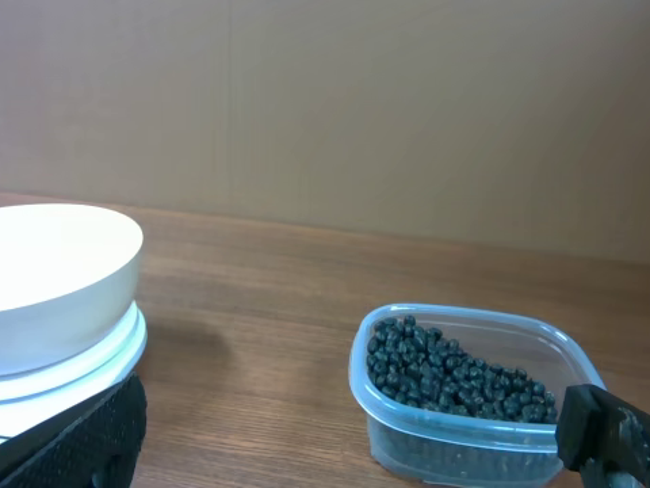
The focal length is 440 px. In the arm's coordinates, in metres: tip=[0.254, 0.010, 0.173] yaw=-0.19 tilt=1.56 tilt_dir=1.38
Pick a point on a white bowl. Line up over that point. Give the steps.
White bowl: at (34, 263)
Where the gripper would land: below the picture
Error right in the picture ≈ -0.268 m
Error up in the picture ≈ 0.255 m
Picture right, in the arm's axes = (cos(yaw), sin(yaw)) = (cos(-0.19), sin(-0.19)) = (0.982, -0.189)
Picture up, in the arm's axes = (-sin(yaw), cos(yaw)) = (0.189, 0.982)
Move = error right * picture right + error up * picture up = -0.268 * (0.982, -0.189) + 0.255 * (0.189, 0.982) = (-0.215, 0.301) m
Goal = tip + move = (0.254, 0.010) + (-0.215, 0.301) = (0.039, 0.311) m
Distance to move = sqrt((-0.215)^2 + 0.301^2) = 0.370 m
Already lined up (within 0.02 m)? 0.370 >= 0.02, so no
